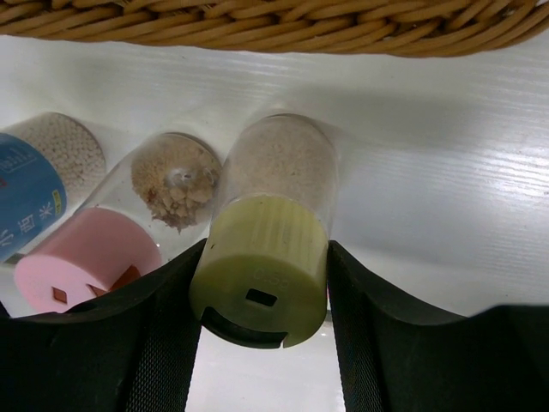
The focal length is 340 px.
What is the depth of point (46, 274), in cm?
12.6
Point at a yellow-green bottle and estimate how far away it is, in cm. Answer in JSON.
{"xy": [258, 289], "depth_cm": 10.8}
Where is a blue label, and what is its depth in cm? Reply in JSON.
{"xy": [33, 196], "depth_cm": 17.2}
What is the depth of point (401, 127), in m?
0.18
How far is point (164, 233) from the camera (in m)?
0.16
